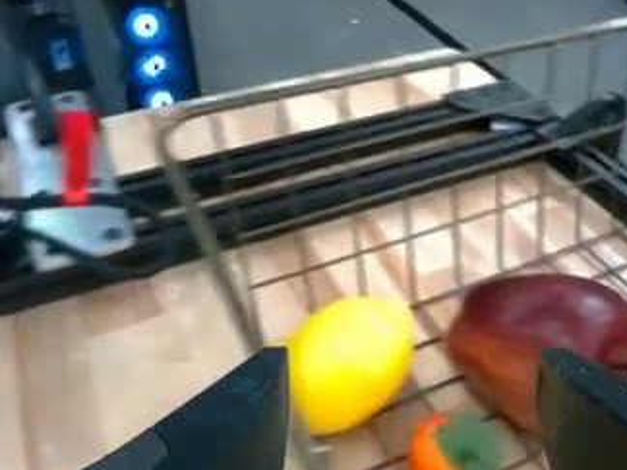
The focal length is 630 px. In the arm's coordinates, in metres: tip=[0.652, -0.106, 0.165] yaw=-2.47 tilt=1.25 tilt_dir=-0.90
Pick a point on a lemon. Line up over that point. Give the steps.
Lemon: at (353, 345)
Where the gripper would land: below the image
Error right in the image ≈ -0.017 m
Error up in the image ≈ 0.108 m
Image right, in the arm's axes = (cos(yaw), sin(yaw)) = (cos(-2.47), sin(-2.47)) = (-0.783, -0.622)
Image up, in the arm's axes = (-sin(yaw), cos(yaw)) = (0.622, -0.783)
Move = error right × image right + error up × image up = -0.017 × (-0.783, -0.622) + 0.108 × (0.622, -0.783) = (0.080, -0.074) m
New position = tip + move = (0.652, -0.106) + (0.080, -0.074) = (0.732, -0.180) m
Length of the move = √(0.080² + (-0.074)²) = 0.109 m
Already lined up (within 0.02 m)? 0.109 ≥ 0.02, so no
